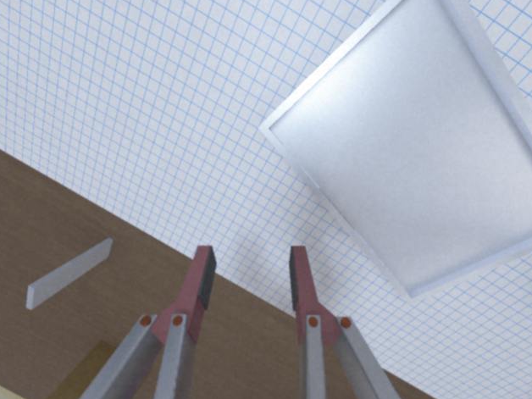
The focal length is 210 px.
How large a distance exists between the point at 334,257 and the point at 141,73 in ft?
0.877

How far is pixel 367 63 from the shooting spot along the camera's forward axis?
0.166 m

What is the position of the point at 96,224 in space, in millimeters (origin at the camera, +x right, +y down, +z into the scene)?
(-1201, 180, 1487)

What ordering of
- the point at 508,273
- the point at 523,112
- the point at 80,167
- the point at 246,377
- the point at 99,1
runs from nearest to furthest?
1. the point at 523,112
2. the point at 99,1
3. the point at 508,273
4. the point at 80,167
5. the point at 246,377

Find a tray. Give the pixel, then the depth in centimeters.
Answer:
(417, 145), 18.0 centimeters

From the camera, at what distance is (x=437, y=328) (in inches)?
9.50

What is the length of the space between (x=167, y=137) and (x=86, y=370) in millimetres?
2546

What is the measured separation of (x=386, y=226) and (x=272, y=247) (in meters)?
0.120

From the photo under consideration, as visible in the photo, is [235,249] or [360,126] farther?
[235,249]

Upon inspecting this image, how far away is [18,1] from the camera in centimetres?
19.3

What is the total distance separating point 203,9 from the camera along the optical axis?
173mm

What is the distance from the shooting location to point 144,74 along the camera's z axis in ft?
0.649

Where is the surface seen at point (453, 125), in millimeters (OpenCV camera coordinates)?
(151, -60, 171)

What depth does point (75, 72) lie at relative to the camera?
208mm

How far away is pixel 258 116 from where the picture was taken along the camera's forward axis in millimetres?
194

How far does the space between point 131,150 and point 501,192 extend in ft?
1.158

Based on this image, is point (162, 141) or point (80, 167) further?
point (80, 167)

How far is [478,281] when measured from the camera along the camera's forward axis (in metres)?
0.215
